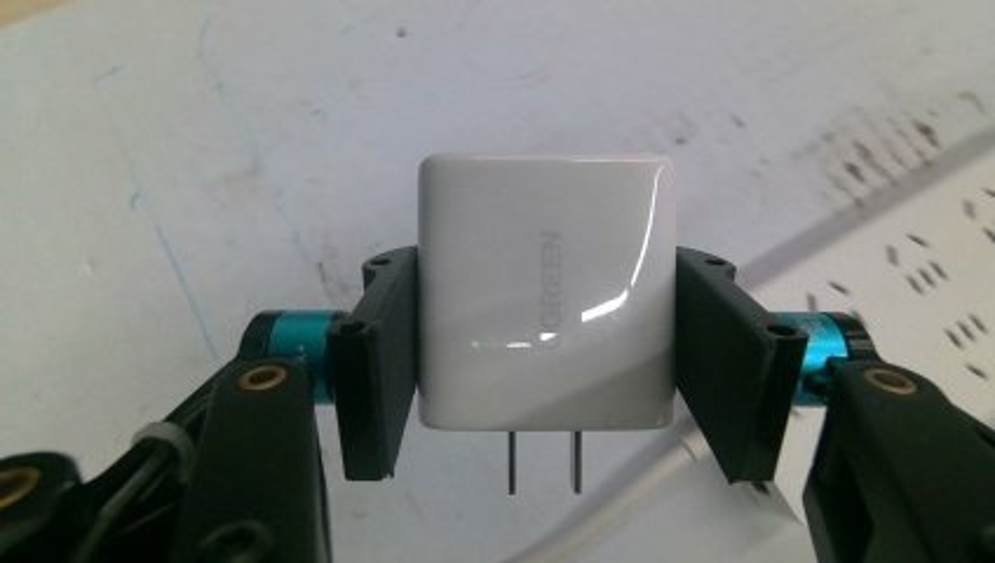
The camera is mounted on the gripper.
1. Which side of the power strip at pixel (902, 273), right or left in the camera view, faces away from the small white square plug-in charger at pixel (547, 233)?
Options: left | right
right
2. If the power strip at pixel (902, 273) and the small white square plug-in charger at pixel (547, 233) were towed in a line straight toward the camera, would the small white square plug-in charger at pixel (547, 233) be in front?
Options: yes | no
yes
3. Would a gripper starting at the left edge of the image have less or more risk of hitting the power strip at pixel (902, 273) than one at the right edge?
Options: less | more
less
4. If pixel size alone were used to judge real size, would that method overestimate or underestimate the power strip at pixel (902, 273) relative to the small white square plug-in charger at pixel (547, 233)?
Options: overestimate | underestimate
underestimate
